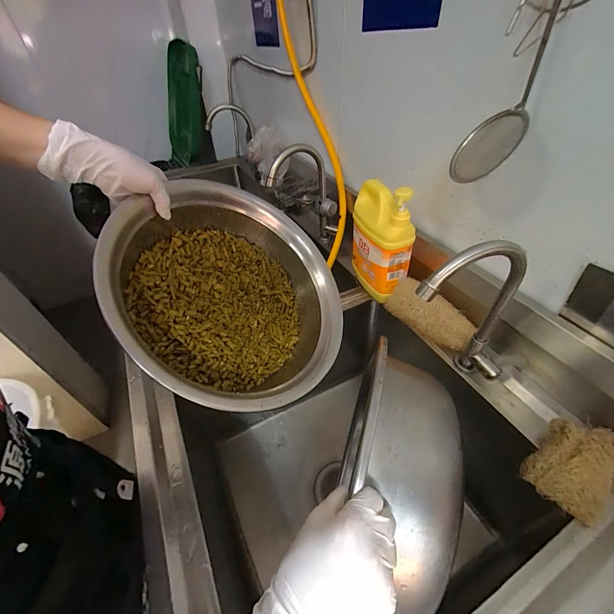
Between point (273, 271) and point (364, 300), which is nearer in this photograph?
point (273, 271)

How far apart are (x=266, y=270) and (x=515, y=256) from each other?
37.8 cm

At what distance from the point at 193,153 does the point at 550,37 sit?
1.463m

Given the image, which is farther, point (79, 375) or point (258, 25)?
point (79, 375)

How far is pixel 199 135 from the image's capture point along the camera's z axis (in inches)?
56.81

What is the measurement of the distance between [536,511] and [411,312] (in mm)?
408

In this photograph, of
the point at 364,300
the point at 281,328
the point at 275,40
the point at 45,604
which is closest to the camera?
the point at 45,604

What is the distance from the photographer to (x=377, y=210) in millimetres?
540

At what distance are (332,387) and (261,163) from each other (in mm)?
778

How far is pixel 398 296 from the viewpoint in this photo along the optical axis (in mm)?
586

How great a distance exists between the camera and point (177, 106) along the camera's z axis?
149.7cm

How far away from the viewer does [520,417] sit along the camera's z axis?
1.559ft

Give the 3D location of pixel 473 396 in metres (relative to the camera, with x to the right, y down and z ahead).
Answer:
(0.343, 0.184, 0.624)

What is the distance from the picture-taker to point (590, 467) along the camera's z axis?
37.2 centimetres

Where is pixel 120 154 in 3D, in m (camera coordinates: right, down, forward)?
(-0.219, -0.179, 0.357)

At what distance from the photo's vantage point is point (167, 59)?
58.00 inches

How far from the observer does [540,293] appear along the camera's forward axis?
45.9 centimetres

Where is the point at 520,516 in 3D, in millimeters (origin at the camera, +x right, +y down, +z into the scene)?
(385, 378, 546)

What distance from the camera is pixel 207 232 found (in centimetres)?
51.4

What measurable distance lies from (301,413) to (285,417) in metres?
0.041

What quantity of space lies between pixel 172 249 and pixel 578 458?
2.038 feet

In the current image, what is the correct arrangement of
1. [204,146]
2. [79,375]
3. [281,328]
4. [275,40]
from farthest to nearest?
[204,146]
[79,375]
[275,40]
[281,328]

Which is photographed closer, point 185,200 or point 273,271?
point 185,200
